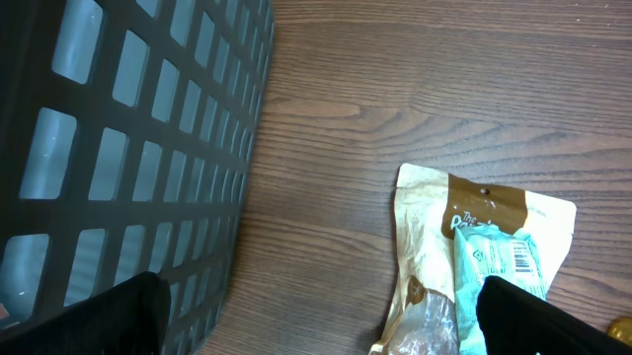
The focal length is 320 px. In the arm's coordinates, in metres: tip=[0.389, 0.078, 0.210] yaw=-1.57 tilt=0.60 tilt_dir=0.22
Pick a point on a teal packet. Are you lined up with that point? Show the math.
Teal packet: at (495, 252)
Where the gripper would land if lowered straight down: (347, 241)
Error right in the image ≈ 0.116 m
Error up in the image ≈ -0.003 m
Image right, in the arm's axes = (cos(yaw), sin(yaw)) = (cos(-1.57), sin(-1.57)) = (0.001, -1.000)
Image up, in the arm's axes = (-sin(yaw), cos(yaw)) = (1.000, 0.001)
Move = error right × image right + error up × image up = 0.116 × (0.001, -1.000) + (-0.003) × (1.000, 0.001) = (-0.003, -0.116) m
New position = tip + move = (0.389, 0.078) + (-0.003, -0.116) = (0.386, -0.038) m
Length of the move = √((-0.003)² + (-0.116)²) = 0.116 m
Lined up (within 0.02 m)? 0.116 ≥ 0.02, so no
